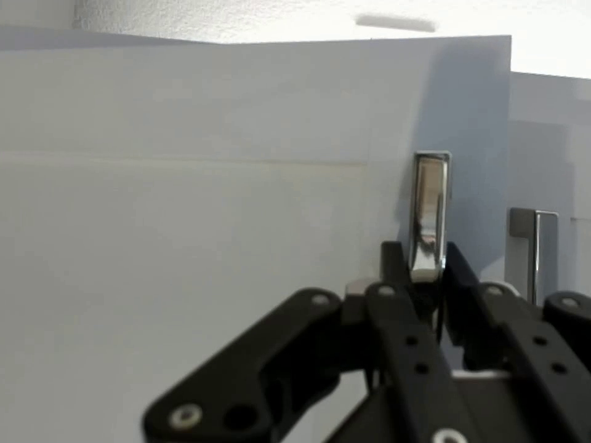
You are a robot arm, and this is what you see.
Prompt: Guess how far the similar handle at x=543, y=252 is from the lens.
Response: 24.3 cm.

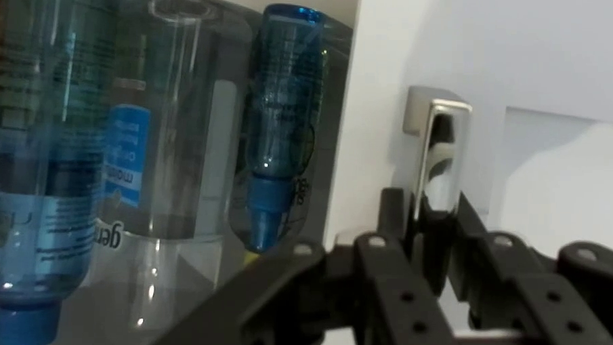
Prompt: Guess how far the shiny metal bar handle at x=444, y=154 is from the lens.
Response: 14.4 cm.

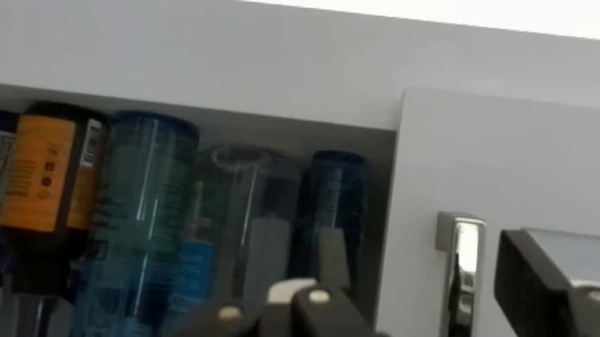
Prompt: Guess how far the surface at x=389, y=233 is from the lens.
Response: 25.2 cm.

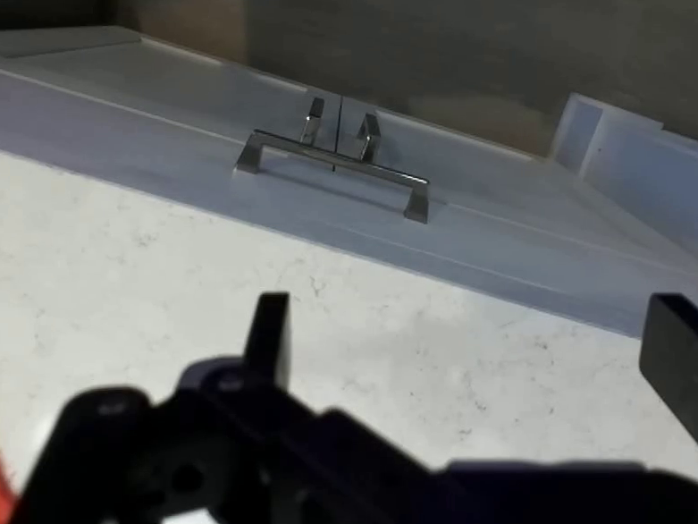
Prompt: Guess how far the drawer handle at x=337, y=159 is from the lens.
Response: 51.9 cm.

